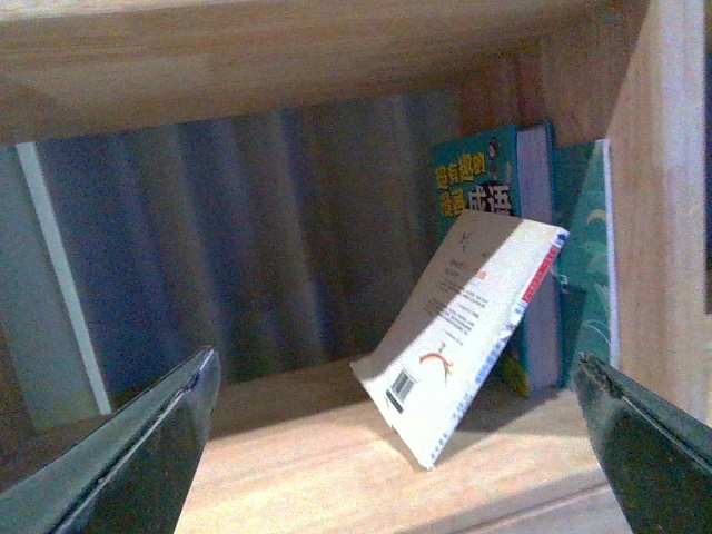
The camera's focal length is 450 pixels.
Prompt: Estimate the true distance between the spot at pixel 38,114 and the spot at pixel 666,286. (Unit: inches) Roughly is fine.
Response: 20

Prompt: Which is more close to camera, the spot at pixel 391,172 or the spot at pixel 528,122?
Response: spot at pixel 528,122

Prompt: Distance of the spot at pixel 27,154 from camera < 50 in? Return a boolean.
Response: True

